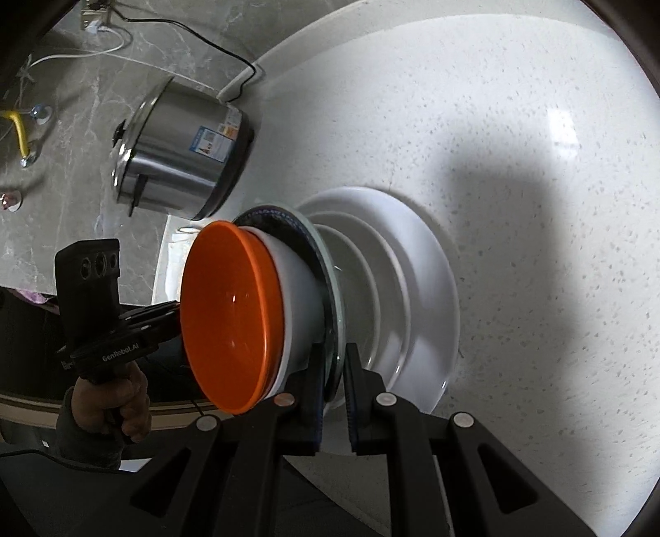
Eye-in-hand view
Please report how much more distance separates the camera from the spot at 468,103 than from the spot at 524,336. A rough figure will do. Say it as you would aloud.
three centimetres
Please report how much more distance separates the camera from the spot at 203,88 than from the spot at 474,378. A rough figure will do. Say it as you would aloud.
thirty centimetres
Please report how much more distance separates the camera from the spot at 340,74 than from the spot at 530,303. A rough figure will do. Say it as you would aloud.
fourteen centimetres
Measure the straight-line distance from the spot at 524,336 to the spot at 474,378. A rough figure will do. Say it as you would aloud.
four centimetres
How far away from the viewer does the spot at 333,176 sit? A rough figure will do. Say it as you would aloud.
twenty-four centimetres
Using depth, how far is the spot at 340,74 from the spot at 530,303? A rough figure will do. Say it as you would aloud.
thirty-five centimetres
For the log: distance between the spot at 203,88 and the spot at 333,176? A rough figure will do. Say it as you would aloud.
fifty-five centimetres
